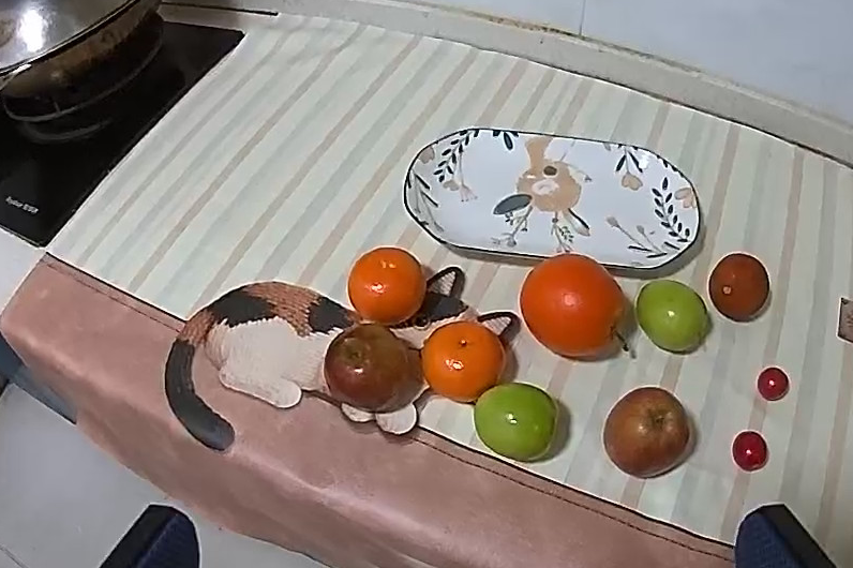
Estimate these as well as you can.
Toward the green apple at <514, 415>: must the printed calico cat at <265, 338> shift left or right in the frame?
Right

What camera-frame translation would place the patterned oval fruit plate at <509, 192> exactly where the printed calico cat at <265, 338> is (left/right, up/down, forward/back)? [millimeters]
209 millimetres left; 135 millimetres down; 76 millimetres back

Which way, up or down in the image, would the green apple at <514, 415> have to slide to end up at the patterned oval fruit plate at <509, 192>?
Up

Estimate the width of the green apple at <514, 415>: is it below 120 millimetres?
Yes

